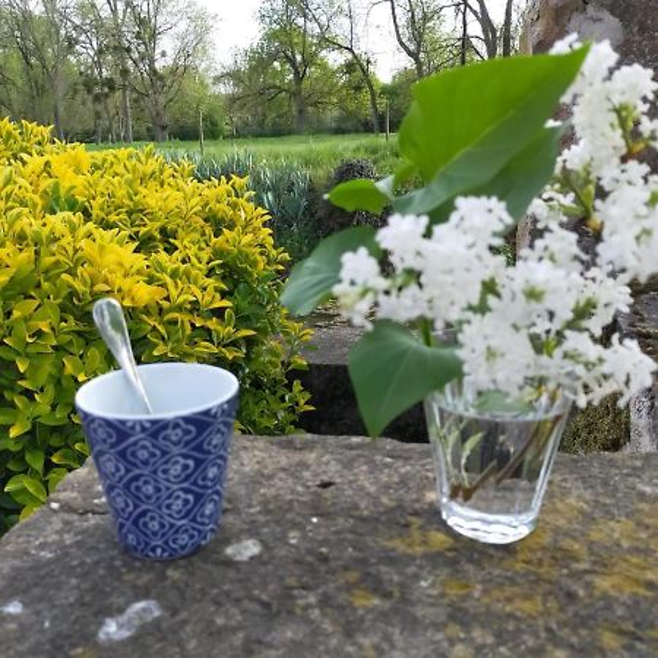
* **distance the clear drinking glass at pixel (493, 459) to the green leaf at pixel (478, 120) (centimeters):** 16.2
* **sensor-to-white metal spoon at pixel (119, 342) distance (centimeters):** 62.6
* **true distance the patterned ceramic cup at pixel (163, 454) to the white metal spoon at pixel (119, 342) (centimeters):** 7.9
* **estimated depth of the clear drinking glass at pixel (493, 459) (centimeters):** 58.7
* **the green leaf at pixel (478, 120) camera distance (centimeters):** 54.7
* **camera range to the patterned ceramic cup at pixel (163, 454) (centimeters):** 57.3
